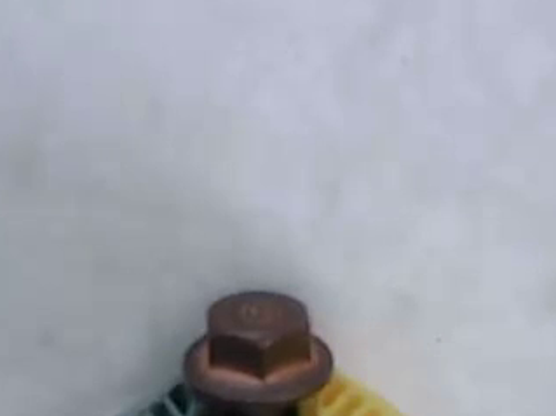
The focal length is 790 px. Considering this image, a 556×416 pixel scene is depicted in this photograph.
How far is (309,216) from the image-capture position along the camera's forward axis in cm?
12.3

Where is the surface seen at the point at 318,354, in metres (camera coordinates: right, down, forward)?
(0.006, 0.022, 0.115)

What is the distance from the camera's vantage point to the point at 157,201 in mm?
123

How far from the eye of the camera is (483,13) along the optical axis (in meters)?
0.116

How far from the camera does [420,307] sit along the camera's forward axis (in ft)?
0.411

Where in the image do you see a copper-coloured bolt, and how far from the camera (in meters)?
(257, 352), 0.107 meters

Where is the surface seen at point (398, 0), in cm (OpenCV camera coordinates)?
(1.7, -3.0, 11.6)

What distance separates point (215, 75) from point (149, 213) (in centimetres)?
2.4

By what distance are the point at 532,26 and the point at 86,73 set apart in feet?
0.217

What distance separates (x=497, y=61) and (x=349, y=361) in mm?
52

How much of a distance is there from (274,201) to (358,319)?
24mm

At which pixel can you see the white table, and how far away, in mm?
[255, 37], 117 mm

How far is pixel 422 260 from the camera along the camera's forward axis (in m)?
0.124

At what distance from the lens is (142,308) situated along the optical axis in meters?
0.126

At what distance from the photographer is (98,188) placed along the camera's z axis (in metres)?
0.122

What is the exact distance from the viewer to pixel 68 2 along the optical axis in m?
0.117
